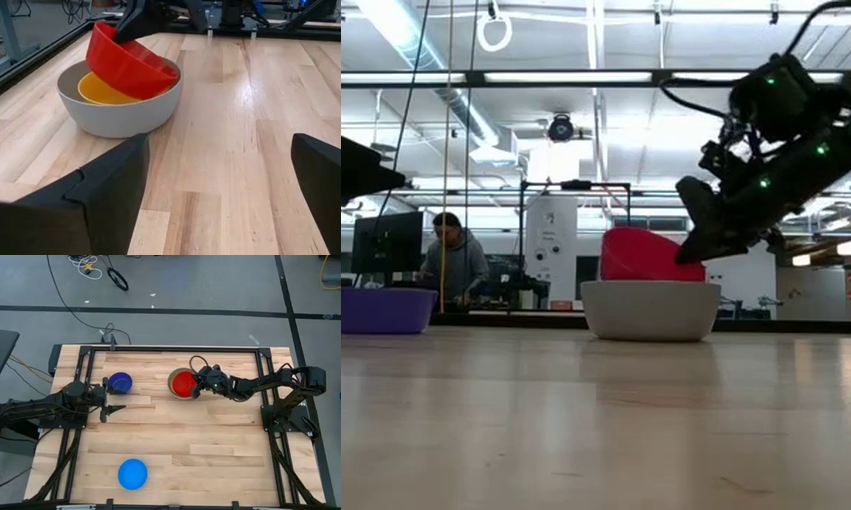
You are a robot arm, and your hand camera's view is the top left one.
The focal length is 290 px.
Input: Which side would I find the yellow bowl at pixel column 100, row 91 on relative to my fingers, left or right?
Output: left
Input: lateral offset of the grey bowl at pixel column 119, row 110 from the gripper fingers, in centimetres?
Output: 9.6 to the left
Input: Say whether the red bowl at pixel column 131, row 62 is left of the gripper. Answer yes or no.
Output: Yes
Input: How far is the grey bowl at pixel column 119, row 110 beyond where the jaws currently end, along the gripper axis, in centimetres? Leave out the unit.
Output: 19.4
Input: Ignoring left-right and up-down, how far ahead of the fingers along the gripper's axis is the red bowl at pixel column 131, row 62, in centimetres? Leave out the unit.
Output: 21.8
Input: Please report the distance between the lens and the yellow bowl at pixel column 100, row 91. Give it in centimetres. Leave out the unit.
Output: 36.9
